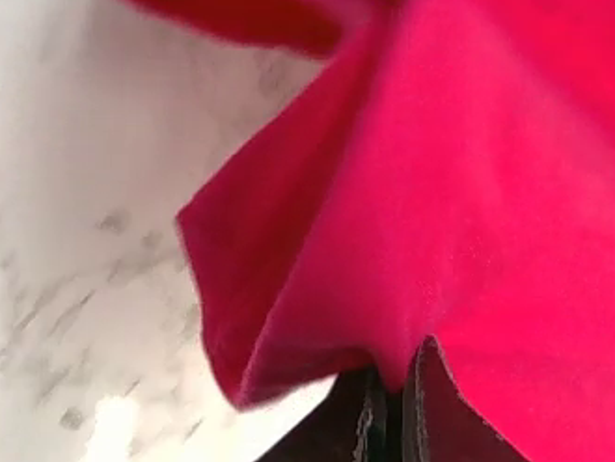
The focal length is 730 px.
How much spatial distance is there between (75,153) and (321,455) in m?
0.291

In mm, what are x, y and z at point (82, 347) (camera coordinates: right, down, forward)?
(-101, 53, 345)

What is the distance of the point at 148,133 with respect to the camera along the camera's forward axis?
0.367 m

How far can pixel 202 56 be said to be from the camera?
38.3 cm

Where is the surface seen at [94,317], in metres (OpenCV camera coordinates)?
(-0.097, 0.040, 0.349)

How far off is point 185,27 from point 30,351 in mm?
171

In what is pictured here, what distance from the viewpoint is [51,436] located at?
1.103 ft

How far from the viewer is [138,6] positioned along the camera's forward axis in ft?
1.196

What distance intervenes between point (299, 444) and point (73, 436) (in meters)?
0.280

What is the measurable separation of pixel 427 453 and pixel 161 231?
0.297 meters

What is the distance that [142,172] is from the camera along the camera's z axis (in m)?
0.364

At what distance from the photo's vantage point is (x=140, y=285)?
1.183 feet

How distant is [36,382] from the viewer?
1.100 ft

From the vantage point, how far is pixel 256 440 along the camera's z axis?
385 millimetres

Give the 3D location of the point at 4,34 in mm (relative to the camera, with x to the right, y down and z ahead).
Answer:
(-130, -85, 338)

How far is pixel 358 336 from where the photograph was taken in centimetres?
13.5

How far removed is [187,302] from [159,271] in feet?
0.069
